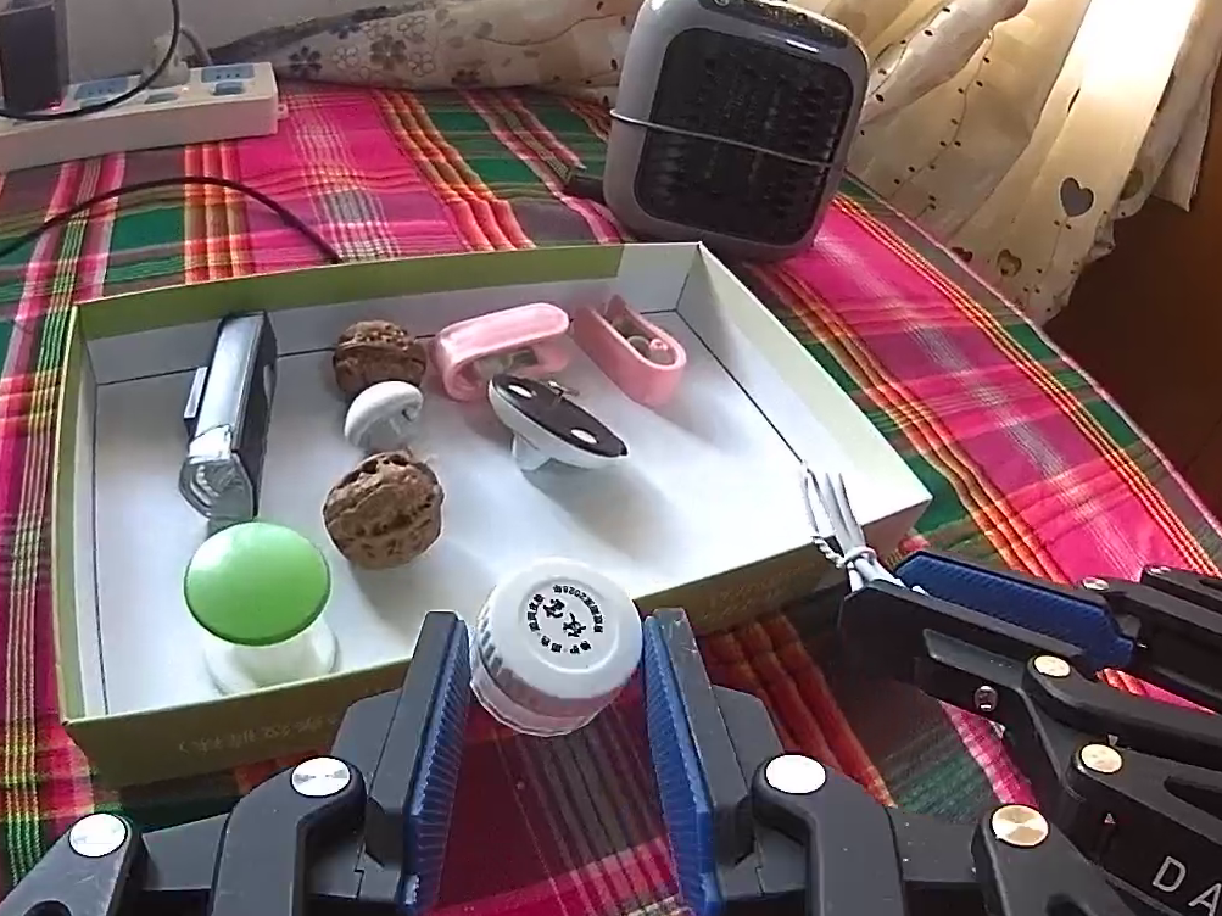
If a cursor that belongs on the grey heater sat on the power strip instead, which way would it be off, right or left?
Left
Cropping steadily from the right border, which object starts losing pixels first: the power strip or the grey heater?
The grey heater
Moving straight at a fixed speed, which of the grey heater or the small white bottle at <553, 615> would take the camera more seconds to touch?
The grey heater
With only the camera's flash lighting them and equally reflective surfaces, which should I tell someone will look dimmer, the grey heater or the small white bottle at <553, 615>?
The grey heater
